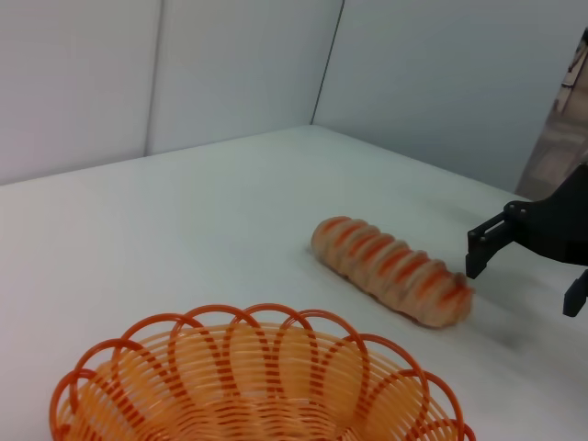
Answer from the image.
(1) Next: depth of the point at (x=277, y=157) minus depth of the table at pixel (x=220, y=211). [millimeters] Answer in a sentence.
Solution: The distance from the camera to the point at (x=277, y=157) exceeds that to the table at pixel (x=220, y=211) by 194 millimetres.
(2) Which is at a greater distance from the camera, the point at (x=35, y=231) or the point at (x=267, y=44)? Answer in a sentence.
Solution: In terms of distance to the camera, between the point at (x=35, y=231) and the point at (x=267, y=44) the larger belongs to the point at (x=267, y=44).
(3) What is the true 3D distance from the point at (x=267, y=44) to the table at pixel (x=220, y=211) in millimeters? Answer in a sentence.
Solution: The point at (x=267, y=44) and the table at pixel (x=220, y=211) are 300 millimetres apart.
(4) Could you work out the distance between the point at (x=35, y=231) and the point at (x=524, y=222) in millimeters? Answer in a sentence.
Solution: Going straight from the point at (x=35, y=231) to the point at (x=524, y=222) covers 357 millimetres.
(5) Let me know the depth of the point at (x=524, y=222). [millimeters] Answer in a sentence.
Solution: The point at (x=524, y=222) lies at roughly 410 millimetres from the camera.
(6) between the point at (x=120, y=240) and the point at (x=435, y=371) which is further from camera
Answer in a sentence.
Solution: Of the two, the point at (x=120, y=240) and the point at (x=435, y=371), the farther is the point at (x=120, y=240).
